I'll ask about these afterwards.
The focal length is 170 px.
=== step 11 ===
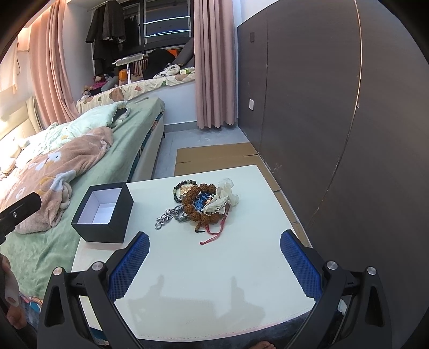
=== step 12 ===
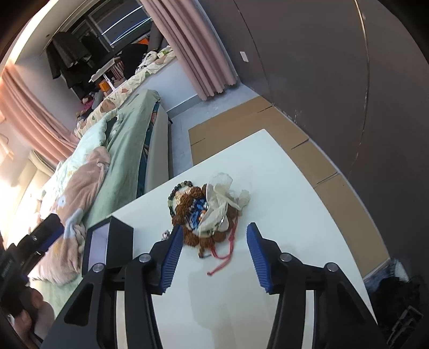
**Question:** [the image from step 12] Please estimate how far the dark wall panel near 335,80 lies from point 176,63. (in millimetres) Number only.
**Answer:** 1463

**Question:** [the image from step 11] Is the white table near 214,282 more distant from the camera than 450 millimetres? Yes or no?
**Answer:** no

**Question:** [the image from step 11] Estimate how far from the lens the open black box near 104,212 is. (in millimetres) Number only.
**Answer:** 327

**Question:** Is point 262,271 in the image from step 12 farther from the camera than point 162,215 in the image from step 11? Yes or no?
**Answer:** no

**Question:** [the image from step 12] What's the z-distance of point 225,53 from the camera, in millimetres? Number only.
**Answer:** 1243

